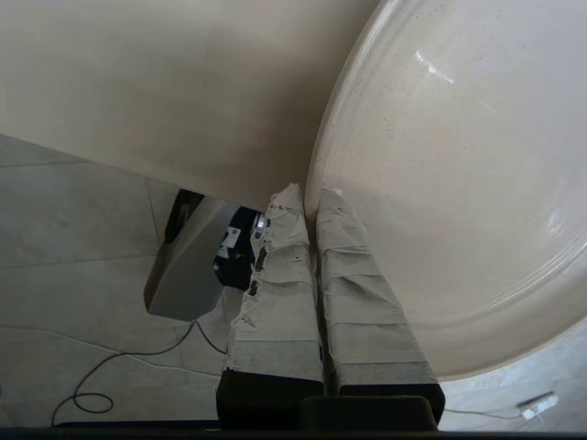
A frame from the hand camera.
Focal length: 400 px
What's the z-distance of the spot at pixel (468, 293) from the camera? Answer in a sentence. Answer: In this image, the depth of the spot at pixel (468, 293) is roughly 18.8 cm.
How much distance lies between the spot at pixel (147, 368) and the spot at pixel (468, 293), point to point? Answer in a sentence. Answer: A straight line from the spot at pixel (147, 368) to the spot at pixel (468, 293) would be 157.1 cm long.
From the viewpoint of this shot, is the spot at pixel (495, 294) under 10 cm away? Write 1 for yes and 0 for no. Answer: 0
